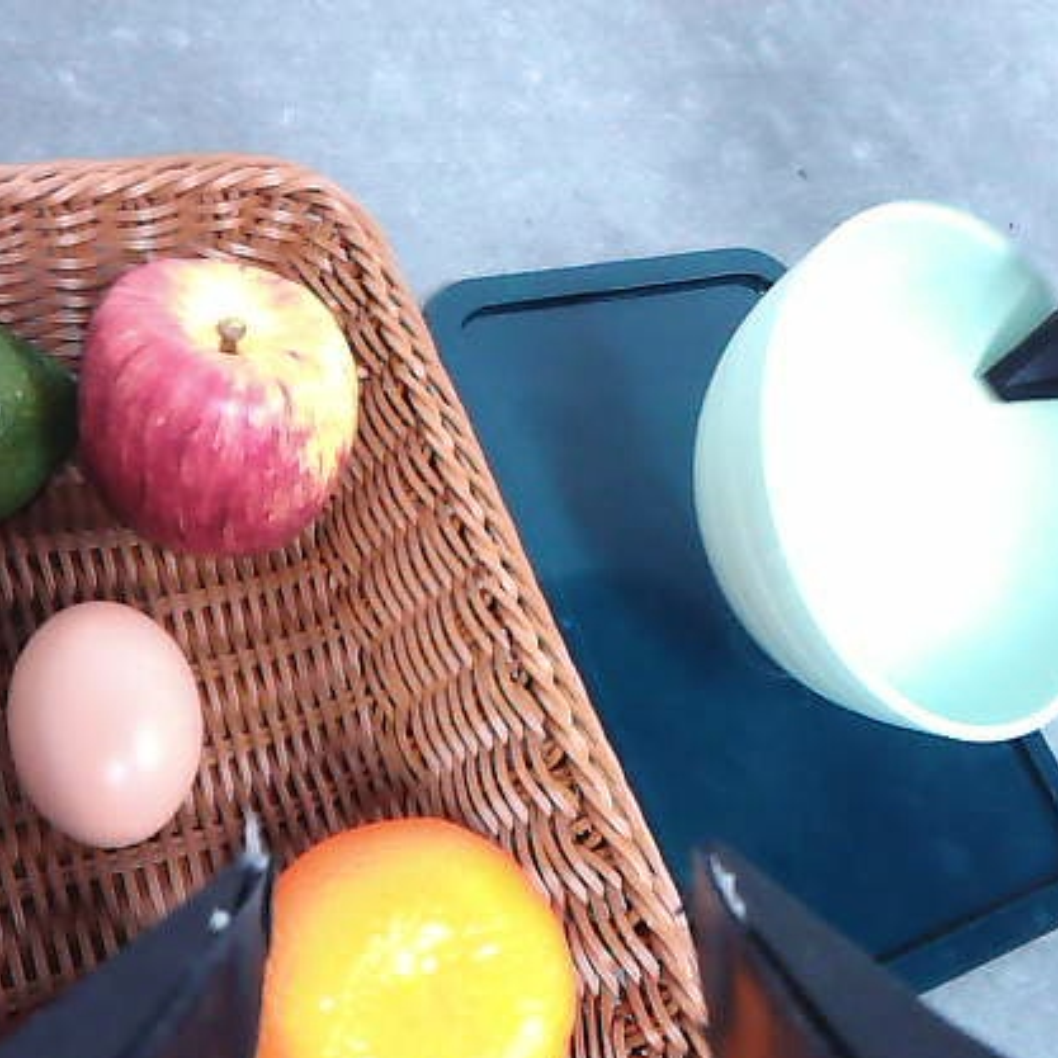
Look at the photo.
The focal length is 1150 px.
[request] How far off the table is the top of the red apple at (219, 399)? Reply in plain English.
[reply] Measured up from the table, the highest point of the red apple at (219, 399) is at 8.1 cm.
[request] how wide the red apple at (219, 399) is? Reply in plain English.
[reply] The red apple at (219, 399) is approximately 6.8 cm in width.
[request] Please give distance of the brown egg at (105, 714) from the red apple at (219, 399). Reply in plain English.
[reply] Between the brown egg at (105, 714) and the red apple at (219, 399), the distance is 7.8 cm.
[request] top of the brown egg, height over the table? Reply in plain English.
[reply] The top of the brown egg is 5.1 cm above the table.
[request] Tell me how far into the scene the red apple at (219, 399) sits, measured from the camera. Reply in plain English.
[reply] From where the picture was taken, the red apple at (219, 399) is about 27.3 cm away.
